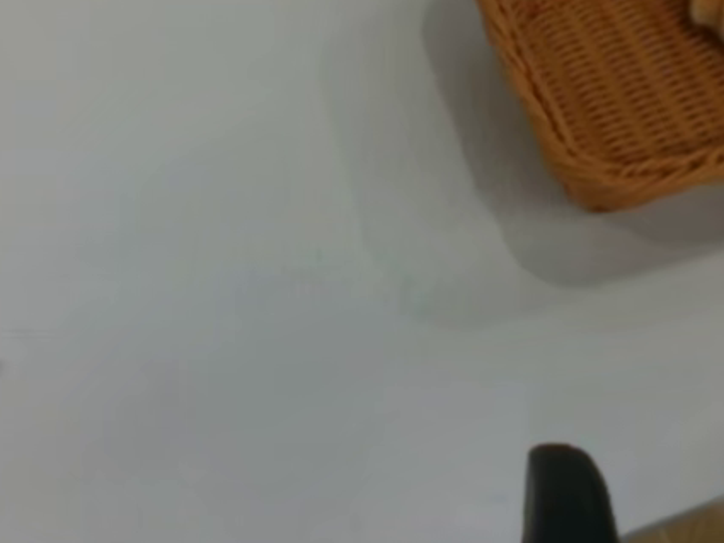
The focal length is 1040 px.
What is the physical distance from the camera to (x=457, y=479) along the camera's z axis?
18.43 inches

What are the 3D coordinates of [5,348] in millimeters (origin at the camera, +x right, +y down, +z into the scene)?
(-168, 36, 502)

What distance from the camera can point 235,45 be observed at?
58.9cm

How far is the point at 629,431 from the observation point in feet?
1.570

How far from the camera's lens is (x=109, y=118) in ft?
1.860

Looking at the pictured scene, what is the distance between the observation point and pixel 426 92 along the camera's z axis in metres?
0.571

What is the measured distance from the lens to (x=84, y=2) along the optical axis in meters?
0.609

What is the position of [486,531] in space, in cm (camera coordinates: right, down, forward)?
(5.5, 11.5, 45.6)

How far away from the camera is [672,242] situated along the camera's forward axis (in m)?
0.527

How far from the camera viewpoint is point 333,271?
51.9cm

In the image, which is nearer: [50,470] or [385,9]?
[50,470]

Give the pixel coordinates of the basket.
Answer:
(590, 152)

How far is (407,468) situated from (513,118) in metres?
0.206

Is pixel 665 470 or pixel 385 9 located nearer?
pixel 665 470

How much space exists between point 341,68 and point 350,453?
0.222 metres

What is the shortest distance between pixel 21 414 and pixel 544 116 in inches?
10.79

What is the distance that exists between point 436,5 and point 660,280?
0.678ft
